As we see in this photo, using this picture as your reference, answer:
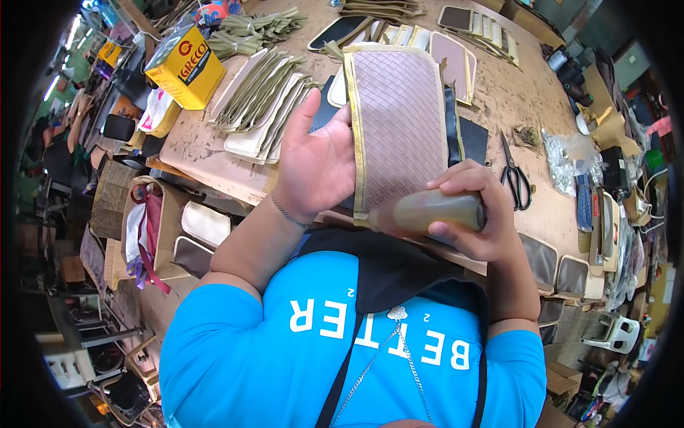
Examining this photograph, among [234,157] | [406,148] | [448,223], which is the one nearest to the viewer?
[448,223]

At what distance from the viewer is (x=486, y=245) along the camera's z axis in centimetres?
18.3

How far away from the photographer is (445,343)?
0.197 meters

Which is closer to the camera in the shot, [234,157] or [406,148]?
[406,148]

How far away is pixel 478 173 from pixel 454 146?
0.291m

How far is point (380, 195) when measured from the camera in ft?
0.841

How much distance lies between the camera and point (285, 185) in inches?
8.99

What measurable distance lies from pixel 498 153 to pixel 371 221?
0.422m

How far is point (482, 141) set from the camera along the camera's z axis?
421 mm

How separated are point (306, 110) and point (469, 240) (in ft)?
0.647

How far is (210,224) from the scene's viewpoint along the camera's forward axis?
62.2 centimetres

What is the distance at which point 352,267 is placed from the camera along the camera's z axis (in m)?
0.264

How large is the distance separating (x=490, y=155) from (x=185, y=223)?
0.958m

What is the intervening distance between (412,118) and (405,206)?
11.1 centimetres

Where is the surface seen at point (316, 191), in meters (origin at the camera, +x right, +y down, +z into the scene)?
(-0.034, -0.022, 0.237)

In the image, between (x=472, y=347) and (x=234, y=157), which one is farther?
(x=234, y=157)

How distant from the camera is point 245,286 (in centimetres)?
25.0

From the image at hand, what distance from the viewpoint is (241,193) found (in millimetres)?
465

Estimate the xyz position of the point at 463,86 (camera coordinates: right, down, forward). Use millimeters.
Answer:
(296, -318, 438)

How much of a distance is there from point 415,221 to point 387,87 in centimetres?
16.1

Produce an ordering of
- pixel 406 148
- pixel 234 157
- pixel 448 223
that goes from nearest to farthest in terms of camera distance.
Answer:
pixel 448 223, pixel 406 148, pixel 234 157

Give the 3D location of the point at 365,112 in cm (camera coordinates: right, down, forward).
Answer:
(2.0, -11.2, 23.1)

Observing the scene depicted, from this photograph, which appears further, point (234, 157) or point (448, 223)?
point (234, 157)
